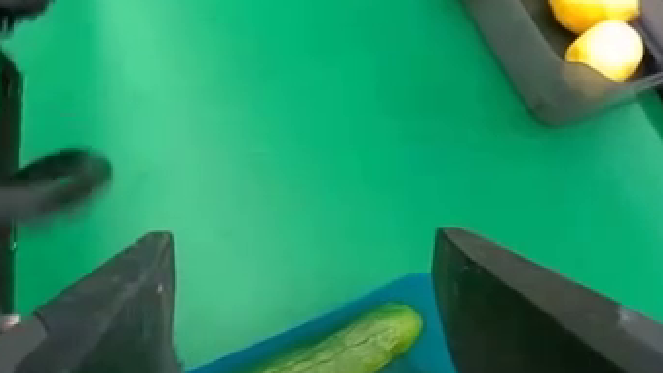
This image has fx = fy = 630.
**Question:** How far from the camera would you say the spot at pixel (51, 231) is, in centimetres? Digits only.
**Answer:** 40.0

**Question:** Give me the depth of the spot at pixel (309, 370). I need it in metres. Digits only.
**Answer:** 0.373

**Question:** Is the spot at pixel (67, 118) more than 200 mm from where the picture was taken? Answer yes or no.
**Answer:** Yes.

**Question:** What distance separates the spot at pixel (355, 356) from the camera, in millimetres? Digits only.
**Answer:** 380

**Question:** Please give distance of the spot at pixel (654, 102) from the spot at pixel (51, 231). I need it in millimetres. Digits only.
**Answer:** 498

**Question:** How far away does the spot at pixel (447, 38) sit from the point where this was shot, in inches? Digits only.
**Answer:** 21.4

